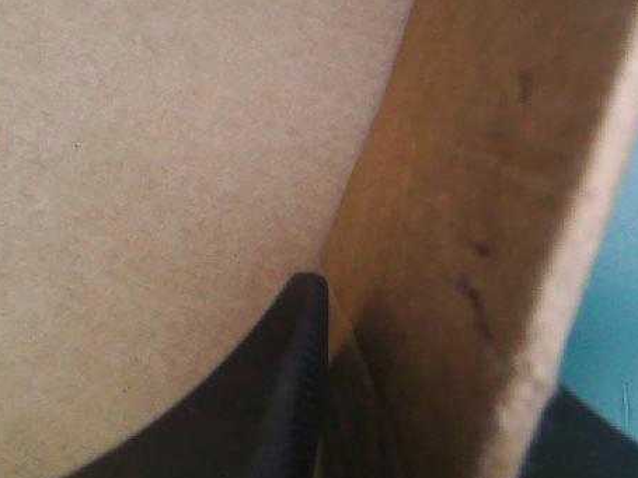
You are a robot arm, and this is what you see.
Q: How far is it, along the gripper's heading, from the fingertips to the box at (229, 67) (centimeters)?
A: That'd be 5.2 centimeters.
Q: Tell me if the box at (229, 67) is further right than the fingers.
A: No.
